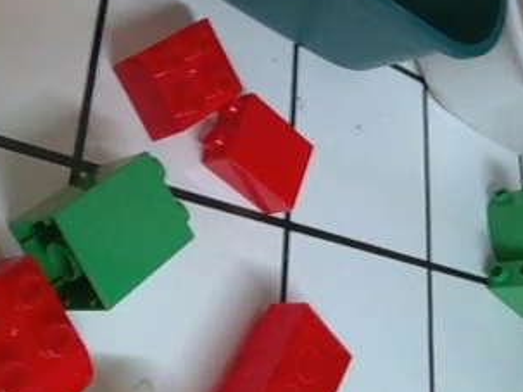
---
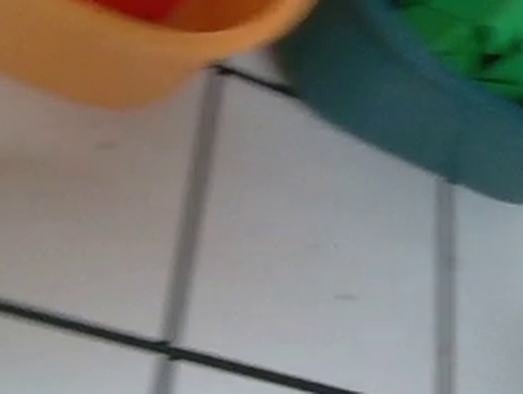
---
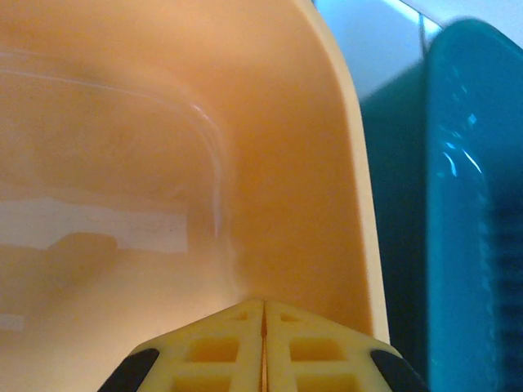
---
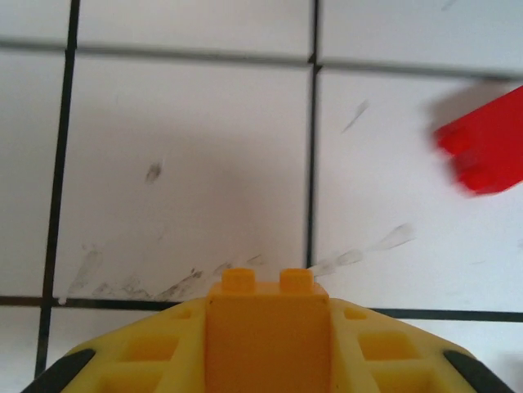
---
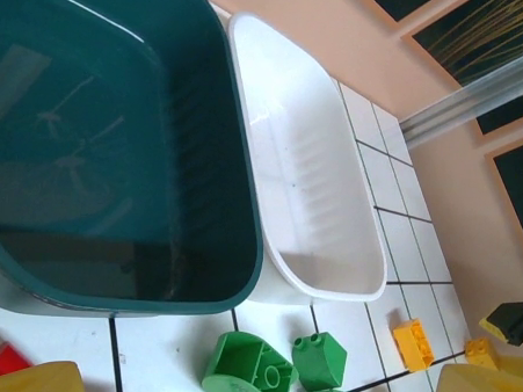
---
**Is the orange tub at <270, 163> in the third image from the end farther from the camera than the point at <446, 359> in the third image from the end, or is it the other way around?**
point at <446, 359> in the third image from the end

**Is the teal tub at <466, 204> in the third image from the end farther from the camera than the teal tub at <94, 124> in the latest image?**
No.

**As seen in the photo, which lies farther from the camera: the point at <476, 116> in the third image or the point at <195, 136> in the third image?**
point at <476, 116> in the third image

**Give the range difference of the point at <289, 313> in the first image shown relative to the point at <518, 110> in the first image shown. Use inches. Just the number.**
-3.9

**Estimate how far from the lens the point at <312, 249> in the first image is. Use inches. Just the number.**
11.8

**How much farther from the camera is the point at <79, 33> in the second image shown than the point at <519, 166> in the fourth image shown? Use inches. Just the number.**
2.2

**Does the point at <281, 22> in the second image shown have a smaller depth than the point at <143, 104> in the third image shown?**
No.

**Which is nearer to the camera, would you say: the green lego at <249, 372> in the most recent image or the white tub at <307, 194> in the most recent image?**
green lego

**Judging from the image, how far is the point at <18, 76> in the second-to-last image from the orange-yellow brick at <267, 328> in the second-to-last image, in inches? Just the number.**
5.3

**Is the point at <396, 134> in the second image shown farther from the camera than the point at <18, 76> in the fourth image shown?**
Yes.

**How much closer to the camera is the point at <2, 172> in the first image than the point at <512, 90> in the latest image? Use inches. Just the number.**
21.2

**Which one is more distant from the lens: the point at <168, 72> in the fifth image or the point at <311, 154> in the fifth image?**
point at <311, 154> in the fifth image

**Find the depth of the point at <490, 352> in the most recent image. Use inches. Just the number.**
25.0

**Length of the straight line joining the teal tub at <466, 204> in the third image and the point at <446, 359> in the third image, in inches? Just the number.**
3.9

